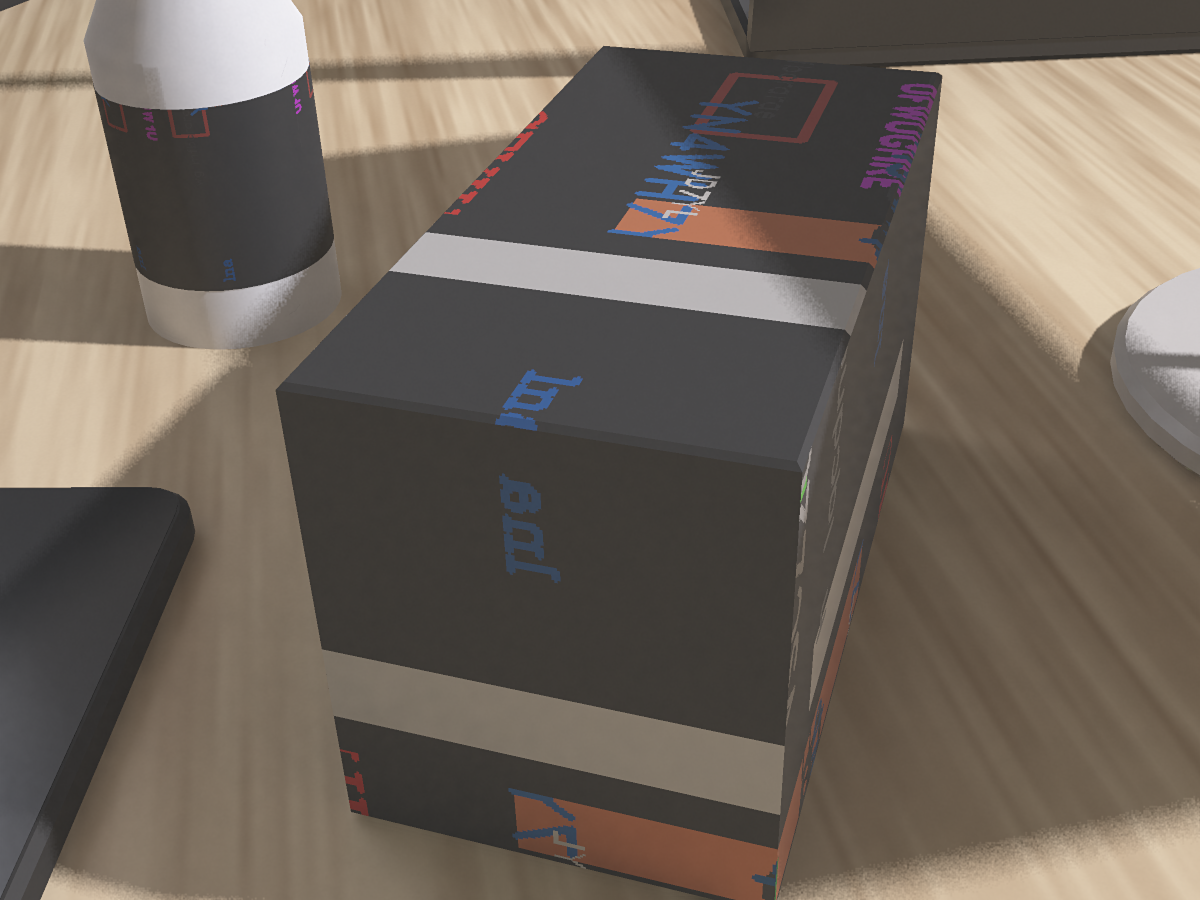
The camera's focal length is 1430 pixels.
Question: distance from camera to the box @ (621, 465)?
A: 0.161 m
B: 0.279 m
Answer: A: 0.161 m

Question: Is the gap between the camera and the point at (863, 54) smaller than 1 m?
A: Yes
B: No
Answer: A: Yes

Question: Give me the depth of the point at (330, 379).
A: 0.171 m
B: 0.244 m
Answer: A: 0.171 m

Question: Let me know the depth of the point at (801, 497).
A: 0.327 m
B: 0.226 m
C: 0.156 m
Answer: C: 0.156 m

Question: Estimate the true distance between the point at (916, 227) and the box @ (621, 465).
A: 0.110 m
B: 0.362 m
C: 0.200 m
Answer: A: 0.110 m

